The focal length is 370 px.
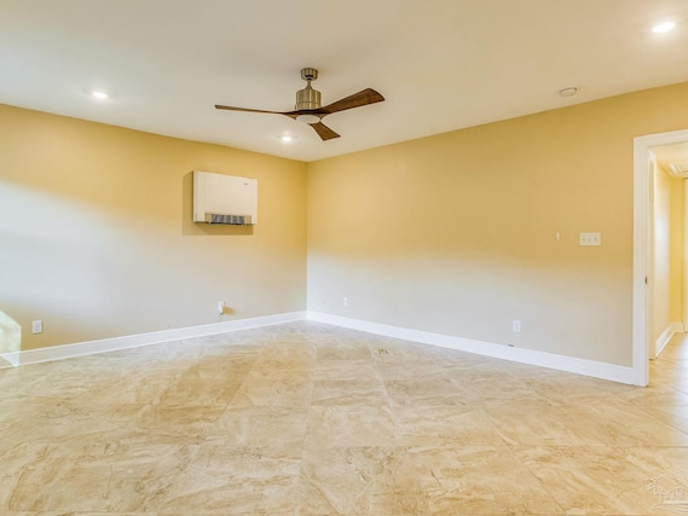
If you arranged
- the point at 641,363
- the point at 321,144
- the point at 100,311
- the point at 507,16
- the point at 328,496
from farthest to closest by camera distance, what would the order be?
the point at 321,144 > the point at 100,311 > the point at 641,363 > the point at 507,16 > the point at 328,496

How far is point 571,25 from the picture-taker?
237cm

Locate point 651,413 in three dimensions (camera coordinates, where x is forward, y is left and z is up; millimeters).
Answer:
(2762, -2228, -1135)

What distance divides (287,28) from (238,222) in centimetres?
322

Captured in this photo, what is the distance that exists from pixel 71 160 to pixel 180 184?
1.19m

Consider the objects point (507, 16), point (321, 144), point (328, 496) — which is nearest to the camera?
point (328, 496)

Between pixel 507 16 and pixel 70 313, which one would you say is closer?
pixel 507 16

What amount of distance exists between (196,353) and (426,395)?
103 inches

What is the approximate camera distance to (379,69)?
2897 millimetres

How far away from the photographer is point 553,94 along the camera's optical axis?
3413 mm

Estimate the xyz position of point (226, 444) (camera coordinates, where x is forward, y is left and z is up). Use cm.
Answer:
(225, 73, -116)

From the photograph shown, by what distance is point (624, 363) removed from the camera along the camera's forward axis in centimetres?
341

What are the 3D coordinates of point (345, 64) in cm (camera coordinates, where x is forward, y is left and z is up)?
(280, 0, 147)

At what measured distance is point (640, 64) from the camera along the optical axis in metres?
2.85

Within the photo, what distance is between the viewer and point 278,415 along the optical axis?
2652 millimetres

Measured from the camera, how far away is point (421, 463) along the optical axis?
208cm

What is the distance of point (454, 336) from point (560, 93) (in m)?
2.74

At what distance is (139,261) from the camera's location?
4.40m

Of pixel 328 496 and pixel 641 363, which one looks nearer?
pixel 328 496

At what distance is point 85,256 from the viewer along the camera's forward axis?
4.00 metres

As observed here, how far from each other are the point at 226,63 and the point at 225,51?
178 millimetres

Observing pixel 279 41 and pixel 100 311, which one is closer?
pixel 279 41

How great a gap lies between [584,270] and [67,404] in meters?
4.65
